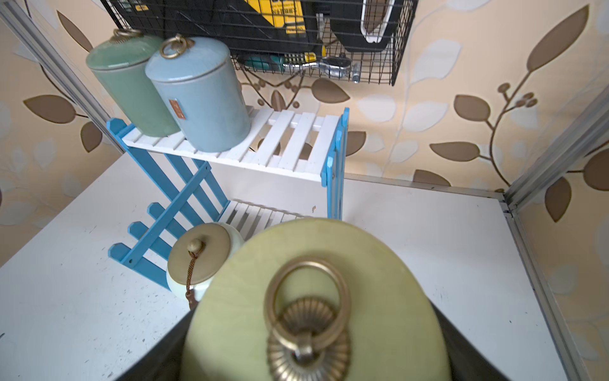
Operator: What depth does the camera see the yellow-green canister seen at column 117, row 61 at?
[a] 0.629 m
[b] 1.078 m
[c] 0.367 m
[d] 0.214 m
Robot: d
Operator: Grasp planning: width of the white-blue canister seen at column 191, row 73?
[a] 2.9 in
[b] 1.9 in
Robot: a
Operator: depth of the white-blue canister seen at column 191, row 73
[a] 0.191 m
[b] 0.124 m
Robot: a
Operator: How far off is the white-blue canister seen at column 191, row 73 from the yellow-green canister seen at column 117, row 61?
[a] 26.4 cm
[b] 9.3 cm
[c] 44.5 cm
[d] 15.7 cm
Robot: b
